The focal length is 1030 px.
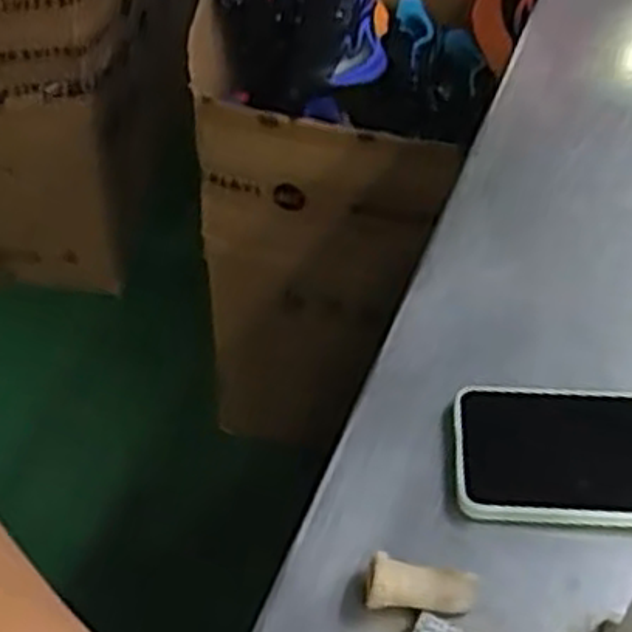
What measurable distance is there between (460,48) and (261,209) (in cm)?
32.9

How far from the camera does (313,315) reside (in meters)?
1.176

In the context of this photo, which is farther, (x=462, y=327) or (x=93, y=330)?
(x=93, y=330)

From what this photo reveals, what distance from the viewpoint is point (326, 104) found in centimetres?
113.3

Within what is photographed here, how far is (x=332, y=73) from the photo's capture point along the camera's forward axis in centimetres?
108.9

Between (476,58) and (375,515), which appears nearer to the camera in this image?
(375,515)

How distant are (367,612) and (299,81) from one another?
2.412 feet

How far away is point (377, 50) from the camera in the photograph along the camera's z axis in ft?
3.780

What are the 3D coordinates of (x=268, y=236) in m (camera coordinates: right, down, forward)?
(-0.051, -0.086, 1.110)

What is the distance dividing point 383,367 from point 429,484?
7.5 centimetres

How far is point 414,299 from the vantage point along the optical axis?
23.60 inches

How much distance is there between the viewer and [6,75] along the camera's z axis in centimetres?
128.7

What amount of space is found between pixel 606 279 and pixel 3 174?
0.964 meters

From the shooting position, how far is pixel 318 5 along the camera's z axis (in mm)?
1132

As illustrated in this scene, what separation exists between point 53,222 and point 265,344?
398mm

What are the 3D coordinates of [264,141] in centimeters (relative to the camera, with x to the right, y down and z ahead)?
(-5.2, -17.4, 102.3)

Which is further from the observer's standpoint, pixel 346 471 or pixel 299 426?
pixel 299 426

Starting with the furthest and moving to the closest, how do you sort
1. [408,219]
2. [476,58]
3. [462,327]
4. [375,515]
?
[476,58], [408,219], [462,327], [375,515]

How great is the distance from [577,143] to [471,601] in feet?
1.192

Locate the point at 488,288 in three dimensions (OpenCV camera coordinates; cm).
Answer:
(10.3, -1.6, 61.3)

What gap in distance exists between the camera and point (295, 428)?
4.319ft

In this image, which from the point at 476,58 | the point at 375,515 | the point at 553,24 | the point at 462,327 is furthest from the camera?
the point at 476,58

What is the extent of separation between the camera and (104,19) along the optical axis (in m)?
1.338
